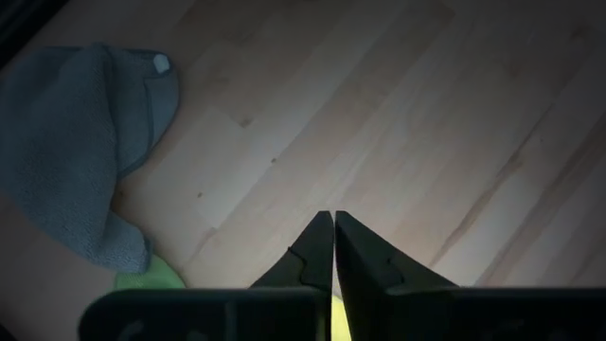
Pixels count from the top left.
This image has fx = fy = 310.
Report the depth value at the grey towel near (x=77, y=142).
290 mm.
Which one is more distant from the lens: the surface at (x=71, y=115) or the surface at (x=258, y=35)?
The surface at (x=258, y=35).
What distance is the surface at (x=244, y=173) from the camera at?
323 mm.
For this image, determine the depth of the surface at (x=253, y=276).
311 mm.
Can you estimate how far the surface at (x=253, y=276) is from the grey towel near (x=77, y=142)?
214 mm.
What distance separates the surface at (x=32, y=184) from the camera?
275 mm.
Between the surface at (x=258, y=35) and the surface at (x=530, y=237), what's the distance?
358 mm.
